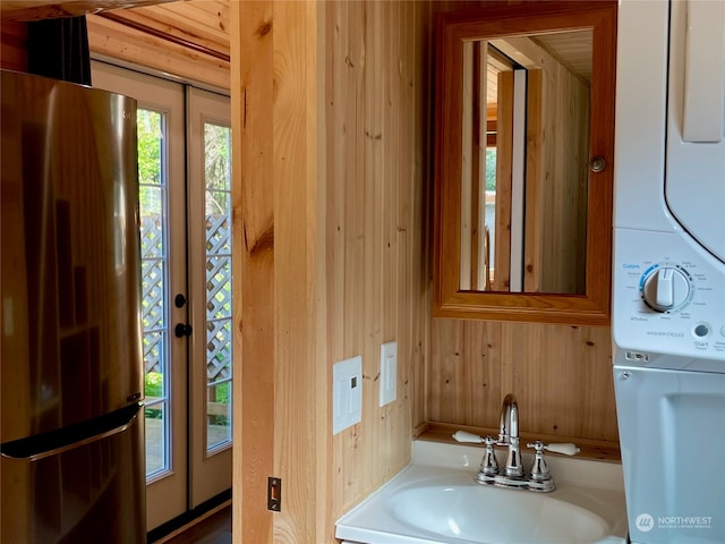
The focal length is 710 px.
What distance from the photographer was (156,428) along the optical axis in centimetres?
310

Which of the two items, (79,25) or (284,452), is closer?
(284,452)

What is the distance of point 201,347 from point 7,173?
1.65 metres

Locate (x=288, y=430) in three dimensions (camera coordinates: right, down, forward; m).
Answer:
(-0.14, 0.30, 1.35)

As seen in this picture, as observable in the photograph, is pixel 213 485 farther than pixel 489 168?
Yes

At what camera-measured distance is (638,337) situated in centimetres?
114

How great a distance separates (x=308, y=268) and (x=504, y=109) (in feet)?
2.27

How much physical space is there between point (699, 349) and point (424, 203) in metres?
0.86

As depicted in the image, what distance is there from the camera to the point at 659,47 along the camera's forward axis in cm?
111

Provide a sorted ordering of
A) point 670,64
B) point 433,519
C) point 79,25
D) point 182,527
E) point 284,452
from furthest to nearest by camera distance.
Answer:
point 182,527
point 79,25
point 433,519
point 284,452
point 670,64

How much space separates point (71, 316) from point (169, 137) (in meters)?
1.35

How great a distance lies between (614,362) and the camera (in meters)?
1.19

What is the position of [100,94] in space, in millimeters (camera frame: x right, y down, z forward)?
(-737, -498, 1989)

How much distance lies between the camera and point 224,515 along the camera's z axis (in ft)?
11.0

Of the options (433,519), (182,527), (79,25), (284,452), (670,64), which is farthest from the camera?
(182,527)

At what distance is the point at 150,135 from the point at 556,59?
74.9 inches

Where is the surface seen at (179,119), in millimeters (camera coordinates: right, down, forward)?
(-802, -668, 3102)

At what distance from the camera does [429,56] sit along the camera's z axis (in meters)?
1.82

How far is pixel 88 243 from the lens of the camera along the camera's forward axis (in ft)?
6.42

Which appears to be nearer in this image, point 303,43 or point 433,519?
point 303,43

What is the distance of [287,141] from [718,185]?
732mm

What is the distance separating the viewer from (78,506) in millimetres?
1950

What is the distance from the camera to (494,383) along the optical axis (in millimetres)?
1864
